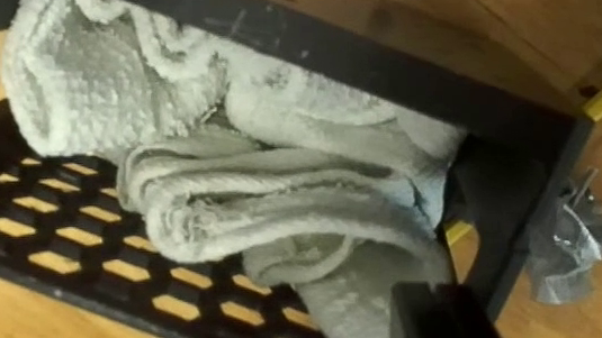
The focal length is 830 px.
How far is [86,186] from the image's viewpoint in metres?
0.242

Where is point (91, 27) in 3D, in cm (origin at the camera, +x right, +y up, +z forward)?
(-5.2, 3.5, 20.6)

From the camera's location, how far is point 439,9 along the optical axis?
0.952 ft

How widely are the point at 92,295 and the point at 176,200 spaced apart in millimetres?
30

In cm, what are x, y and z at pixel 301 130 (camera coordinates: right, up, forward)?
(0.0, 1.0, 20.9)

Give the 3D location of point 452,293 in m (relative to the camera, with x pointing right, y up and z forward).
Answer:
(0.030, -0.025, 0.162)

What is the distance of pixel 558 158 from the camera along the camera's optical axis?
0.170 meters

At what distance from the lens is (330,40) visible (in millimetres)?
172

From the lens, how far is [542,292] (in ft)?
0.932

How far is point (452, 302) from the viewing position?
158 mm

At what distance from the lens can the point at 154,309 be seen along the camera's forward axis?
0.646ft

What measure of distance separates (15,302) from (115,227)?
0.430 ft

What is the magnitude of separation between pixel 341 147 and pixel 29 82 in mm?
78

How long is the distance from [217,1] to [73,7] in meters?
0.049

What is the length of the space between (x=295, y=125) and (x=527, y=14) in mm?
119

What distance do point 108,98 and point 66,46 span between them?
0.052ft

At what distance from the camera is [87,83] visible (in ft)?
0.669

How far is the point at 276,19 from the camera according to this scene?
0.172 metres
